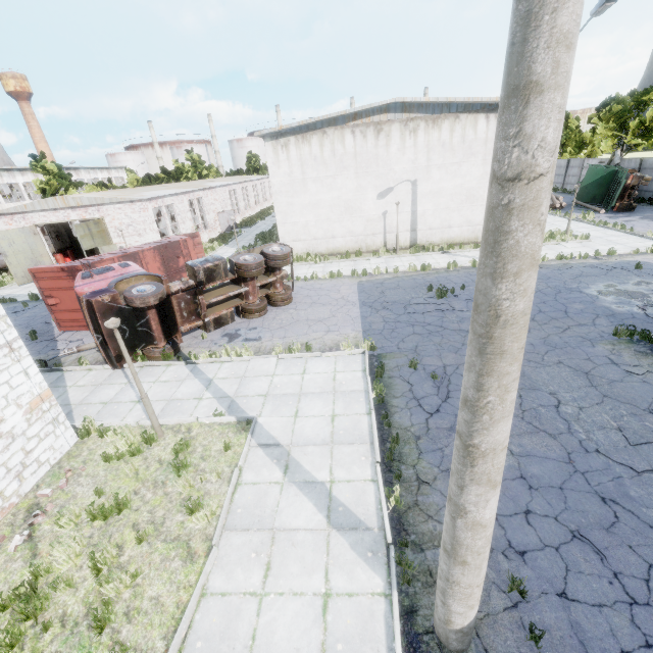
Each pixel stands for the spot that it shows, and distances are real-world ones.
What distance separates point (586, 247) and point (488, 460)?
2289 centimetres

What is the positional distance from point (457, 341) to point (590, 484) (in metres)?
5.74

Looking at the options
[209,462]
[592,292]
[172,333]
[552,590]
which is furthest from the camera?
[592,292]

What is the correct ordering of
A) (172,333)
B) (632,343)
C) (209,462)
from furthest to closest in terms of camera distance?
(172,333)
(632,343)
(209,462)

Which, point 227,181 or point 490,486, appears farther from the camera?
point 227,181

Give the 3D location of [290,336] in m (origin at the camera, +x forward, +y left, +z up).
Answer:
(12.94, 1.44, -0.38)

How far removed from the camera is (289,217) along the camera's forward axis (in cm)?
2262

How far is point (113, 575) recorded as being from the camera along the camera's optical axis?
16.9 ft

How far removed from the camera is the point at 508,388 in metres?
2.47

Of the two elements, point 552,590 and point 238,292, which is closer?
point 552,590

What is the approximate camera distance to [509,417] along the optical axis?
2637mm

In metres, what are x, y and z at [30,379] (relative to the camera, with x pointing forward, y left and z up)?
(7.54, 6.84, -1.21)

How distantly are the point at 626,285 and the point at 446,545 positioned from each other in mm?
16443

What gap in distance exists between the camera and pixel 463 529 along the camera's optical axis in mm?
3252

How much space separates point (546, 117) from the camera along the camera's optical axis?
173 cm

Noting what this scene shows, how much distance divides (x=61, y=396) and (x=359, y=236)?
61.0 feet

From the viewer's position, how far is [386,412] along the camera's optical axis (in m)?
8.20

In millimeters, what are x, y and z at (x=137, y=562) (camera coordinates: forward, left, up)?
(5727, 3320, -4143)

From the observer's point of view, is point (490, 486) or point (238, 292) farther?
point (238, 292)

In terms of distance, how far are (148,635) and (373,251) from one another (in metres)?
21.4

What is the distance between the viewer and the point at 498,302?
2.20 metres

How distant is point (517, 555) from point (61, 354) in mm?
15889

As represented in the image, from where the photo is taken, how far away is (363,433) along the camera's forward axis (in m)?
7.95
